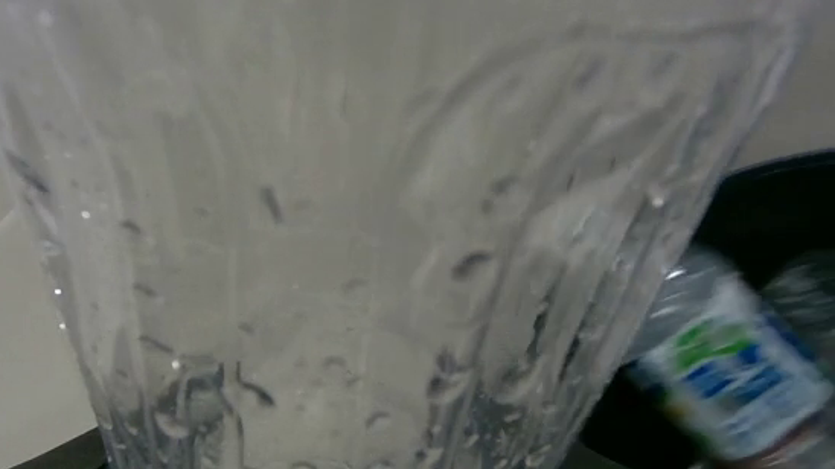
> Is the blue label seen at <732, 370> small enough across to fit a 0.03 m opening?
Nope.
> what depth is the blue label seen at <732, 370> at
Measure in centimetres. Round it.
27
